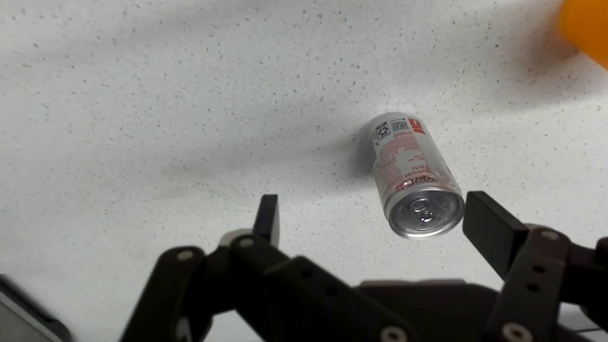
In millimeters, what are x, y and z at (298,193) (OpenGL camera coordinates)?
(-8, -23, -369)

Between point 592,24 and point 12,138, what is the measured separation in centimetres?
48.8

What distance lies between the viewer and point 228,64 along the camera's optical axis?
0.285 meters

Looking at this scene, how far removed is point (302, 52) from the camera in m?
0.280

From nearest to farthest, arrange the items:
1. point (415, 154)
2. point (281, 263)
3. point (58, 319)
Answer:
point (281, 263) < point (415, 154) < point (58, 319)

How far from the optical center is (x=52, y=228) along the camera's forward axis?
1.294 ft

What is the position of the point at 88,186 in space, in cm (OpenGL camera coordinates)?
(-22.5, -1.6, -36.0)

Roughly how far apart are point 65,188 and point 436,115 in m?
0.377

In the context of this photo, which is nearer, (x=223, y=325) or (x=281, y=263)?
(x=281, y=263)

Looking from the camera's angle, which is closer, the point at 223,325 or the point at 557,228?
the point at 557,228

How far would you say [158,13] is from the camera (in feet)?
0.857

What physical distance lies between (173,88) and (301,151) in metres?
0.127

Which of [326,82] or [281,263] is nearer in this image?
[281,263]

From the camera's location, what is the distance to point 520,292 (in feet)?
0.278

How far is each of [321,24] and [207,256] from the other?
8.31 inches

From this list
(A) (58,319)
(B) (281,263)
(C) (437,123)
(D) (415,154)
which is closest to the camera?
(B) (281,263)

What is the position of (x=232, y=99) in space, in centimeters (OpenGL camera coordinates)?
(-6.5, 6.2, -30.4)

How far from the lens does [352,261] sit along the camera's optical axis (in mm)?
435

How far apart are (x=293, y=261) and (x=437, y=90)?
255 millimetres

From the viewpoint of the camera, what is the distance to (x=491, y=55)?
28.6cm

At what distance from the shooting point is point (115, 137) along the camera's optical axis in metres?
0.325

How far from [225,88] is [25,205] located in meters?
0.266

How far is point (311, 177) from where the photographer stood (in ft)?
1.173
